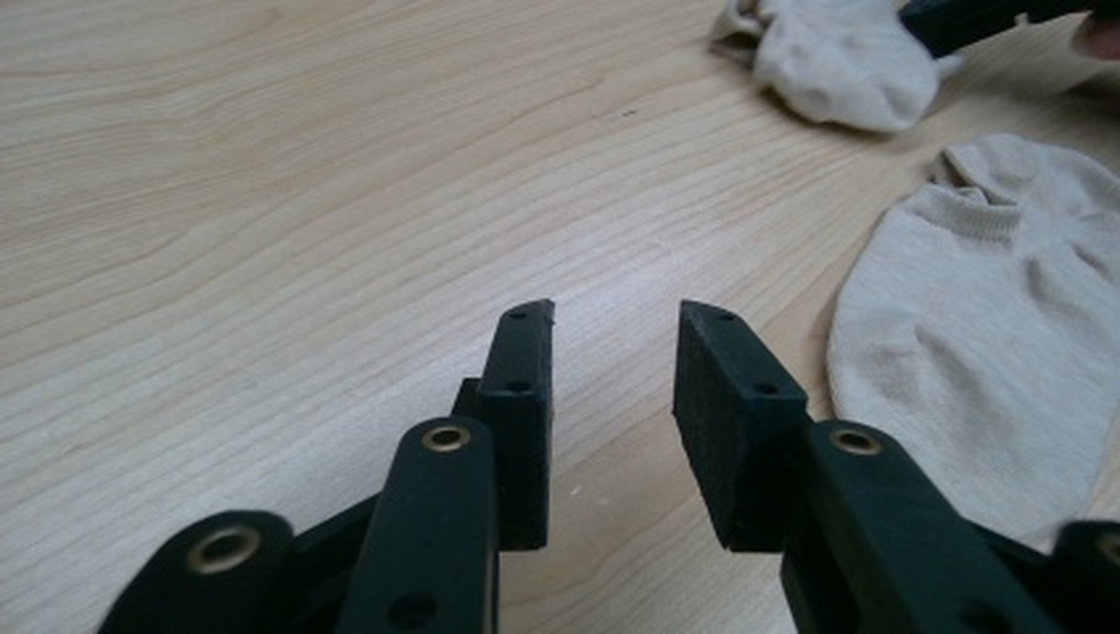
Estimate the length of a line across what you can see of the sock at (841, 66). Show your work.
Real size ≈ 7.6 cm
Opposite edges: (754, 66), (936, 66)
Size in pixels = 936 - 754 = 182 px
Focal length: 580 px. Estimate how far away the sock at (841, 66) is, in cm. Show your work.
Distance from the camera = focal length × real size / size in pixels = 580 × 7.6 / 182 = 24.2 cm
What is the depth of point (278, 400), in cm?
14.5
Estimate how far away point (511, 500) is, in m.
0.08
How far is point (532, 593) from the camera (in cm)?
12.9
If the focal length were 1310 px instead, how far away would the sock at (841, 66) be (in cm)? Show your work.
Distance from the camera = focal length × real size / size in pixels = 1310 × 7.6 / 182 = 54.7 cm
